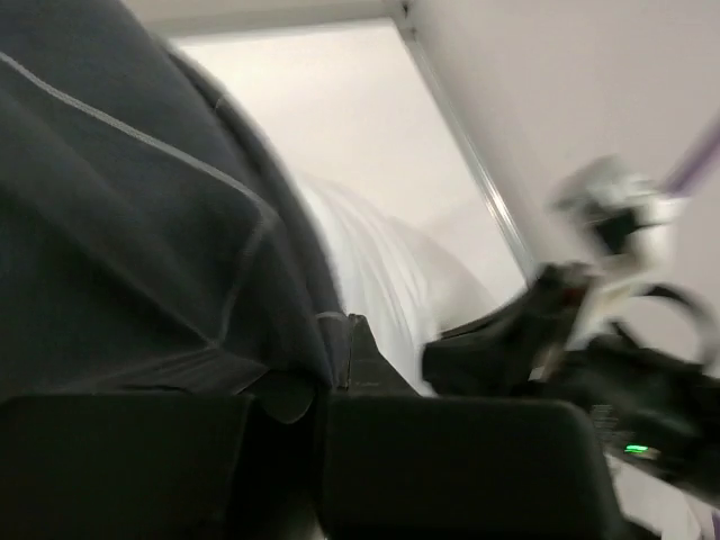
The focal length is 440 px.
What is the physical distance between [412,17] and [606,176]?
0.638 meters

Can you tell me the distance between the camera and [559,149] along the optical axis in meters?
0.648

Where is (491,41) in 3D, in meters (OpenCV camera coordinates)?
(0.197, -0.351, 0.659)

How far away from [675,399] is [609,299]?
54 millimetres

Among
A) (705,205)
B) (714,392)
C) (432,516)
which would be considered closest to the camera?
(432,516)

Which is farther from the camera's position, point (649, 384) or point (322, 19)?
point (322, 19)

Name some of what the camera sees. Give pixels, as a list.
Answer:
- pillowcase [125,225]

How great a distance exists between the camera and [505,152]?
71.4cm

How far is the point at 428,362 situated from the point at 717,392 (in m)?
0.149

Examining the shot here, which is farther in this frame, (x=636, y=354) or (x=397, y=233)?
(x=397, y=233)

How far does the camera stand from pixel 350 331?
0.408 feet

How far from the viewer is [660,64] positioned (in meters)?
0.518

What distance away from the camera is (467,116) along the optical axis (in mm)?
715

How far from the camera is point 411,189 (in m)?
0.598

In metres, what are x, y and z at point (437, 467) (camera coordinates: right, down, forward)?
(0.005, 0.014, 0.031)

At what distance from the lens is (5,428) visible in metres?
0.033

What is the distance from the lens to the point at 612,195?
18.2cm

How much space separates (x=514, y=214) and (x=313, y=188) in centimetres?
37.0
